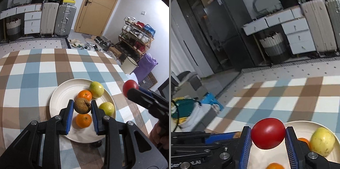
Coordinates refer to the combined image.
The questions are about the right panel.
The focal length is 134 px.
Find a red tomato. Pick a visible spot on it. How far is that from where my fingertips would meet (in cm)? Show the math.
Where the fingertips would meet: at (268, 135), depth ≈ 12.9 cm
Red tomato: at (268, 136), depth ≈ 11.5 cm
Ahead = object depth - fingertip depth = 11.5 - 12.9 = -1.4 cm
Right of the fingertips ≈ 0.0 cm
Down from the fingertips ≈ -0.3 cm
Distance = sqrt(ahead^2 + right^2 + down^2) = sqrt((-1.4)^2 + 0.0^2 + (-0.3)^2) = 1.4 cm
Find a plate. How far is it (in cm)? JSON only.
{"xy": [339, 151], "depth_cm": 20.4}
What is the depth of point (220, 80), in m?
2.514
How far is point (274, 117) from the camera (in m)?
0.385
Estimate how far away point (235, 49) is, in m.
2.148
